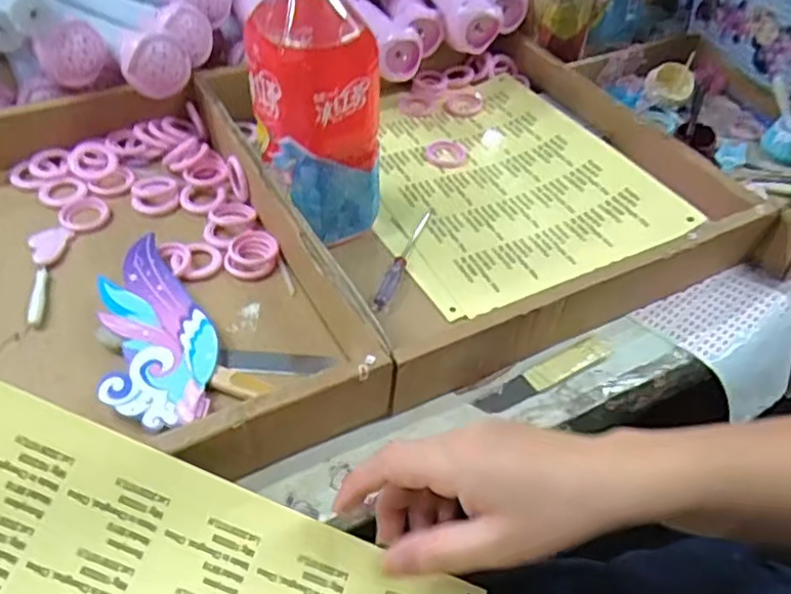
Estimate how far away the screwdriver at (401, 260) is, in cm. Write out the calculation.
Edges: (428, 210), (377, 312)
Actual span across the line of sight ≈ 8.8 cm
Span in the image = √((428 − 377)² + (312 − 210)²) = 114 px
Focal length ≈ 680 px
Depth = focal length × actual span ÷ span in the image = 680 × 8.8 ÷ 114 = 52.5 cm
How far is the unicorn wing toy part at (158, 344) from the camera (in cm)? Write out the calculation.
Edges: (152, 232), (152, 431)
Actual span across the line of sight ≈ 13.3 cm
Span in the image = 431 − 232 = 199 px
Depth = focal length × actual span ÷ span in the image = 680 × 13.3 ÷ 199 = 45.4 cm
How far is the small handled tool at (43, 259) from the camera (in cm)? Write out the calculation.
Edges: (63, 226), (27, 325)
Actual span across the line of sight ≈ 7.6 cm
Span in the image = √((63 − 27)² + (325 − 226)²) = 105 px
Depth = focal length × actual span ÷ span in the image = 680 × 7.6 ÷ 105 = 49.2 cm
